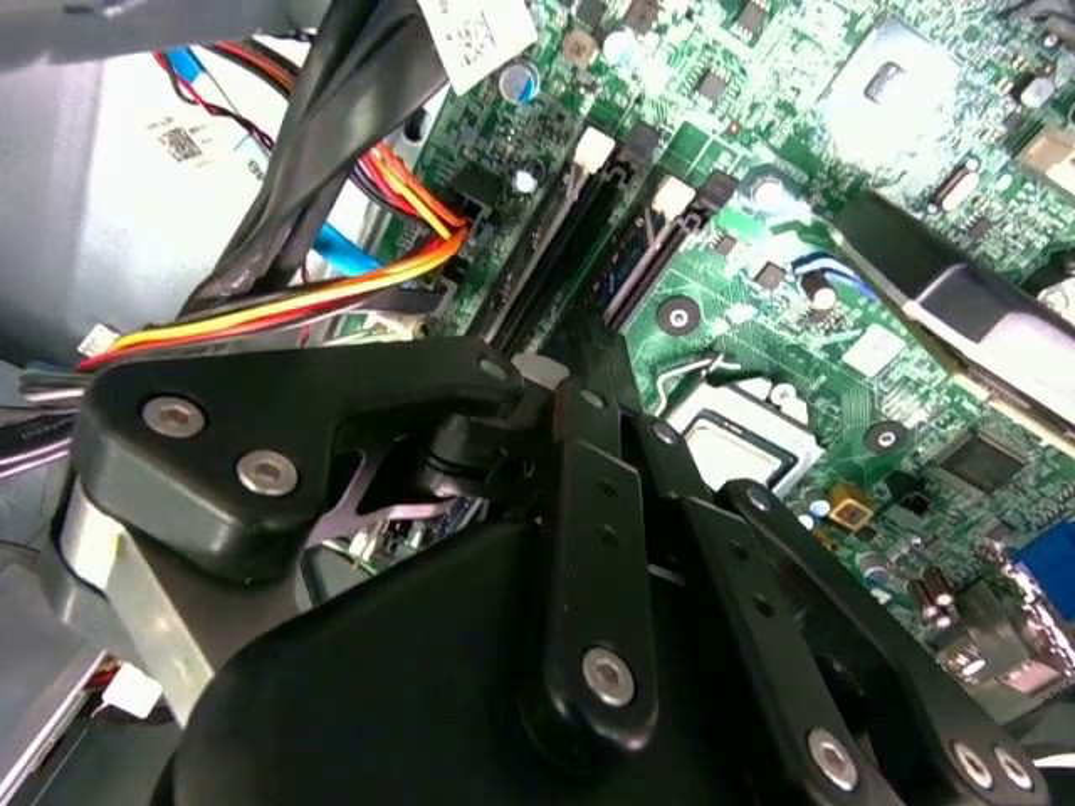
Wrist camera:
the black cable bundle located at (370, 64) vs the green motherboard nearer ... The black cable bundle
